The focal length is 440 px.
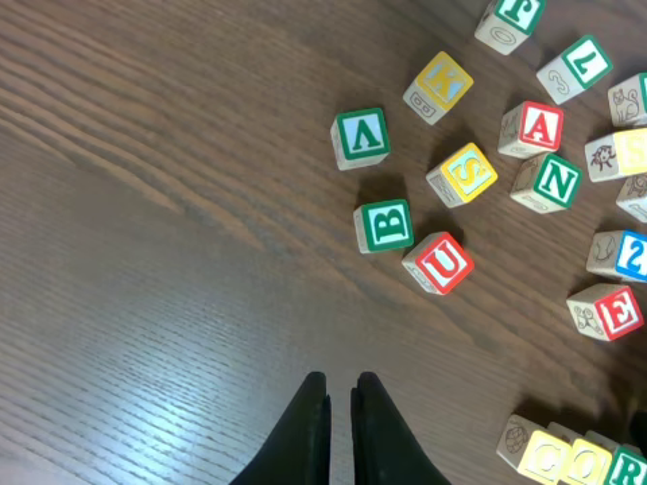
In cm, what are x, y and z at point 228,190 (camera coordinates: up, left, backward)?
(3.5, 6.4, -29.7)

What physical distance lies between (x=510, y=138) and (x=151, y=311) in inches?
10.63

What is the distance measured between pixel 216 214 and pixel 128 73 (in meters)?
0.11

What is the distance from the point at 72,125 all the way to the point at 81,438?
20.1 centimetres

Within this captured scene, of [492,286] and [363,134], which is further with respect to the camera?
[492,286]

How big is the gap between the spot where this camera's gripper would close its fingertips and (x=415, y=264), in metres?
0.19

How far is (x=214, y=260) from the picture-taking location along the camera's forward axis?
294 millimetres

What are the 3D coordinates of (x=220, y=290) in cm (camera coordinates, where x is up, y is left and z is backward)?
(-3.2, 6.8, -29.4)

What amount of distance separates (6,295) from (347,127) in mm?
240

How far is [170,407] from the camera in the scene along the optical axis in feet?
0.94

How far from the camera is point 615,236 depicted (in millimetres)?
299

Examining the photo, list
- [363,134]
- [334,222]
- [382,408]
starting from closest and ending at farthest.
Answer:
[382,408] → [363,134] → [334,222]

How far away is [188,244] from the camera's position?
0.29m

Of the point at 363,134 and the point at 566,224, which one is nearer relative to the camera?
the point at 363,134

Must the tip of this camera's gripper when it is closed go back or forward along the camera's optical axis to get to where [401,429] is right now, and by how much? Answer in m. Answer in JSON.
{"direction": "back", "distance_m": 0.024}

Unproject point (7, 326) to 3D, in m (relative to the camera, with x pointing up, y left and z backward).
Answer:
(-0.053, 0.199, -0.280)

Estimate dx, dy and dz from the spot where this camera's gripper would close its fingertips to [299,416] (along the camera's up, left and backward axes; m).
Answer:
(0.004, 0.006, 0.021)

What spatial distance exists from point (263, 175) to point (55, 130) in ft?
0.45

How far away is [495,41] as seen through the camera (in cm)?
31.1

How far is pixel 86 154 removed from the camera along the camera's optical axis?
289 mm

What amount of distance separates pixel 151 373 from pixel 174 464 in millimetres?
61

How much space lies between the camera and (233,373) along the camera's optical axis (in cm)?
29.2

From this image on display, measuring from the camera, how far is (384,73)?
312 mm

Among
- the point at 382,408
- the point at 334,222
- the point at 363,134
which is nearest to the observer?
the point at 382,408

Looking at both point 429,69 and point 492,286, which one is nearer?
point 429,69

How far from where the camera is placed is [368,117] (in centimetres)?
27.7

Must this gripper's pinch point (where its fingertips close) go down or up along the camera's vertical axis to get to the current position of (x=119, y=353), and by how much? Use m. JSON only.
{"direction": "down", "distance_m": 0.038}
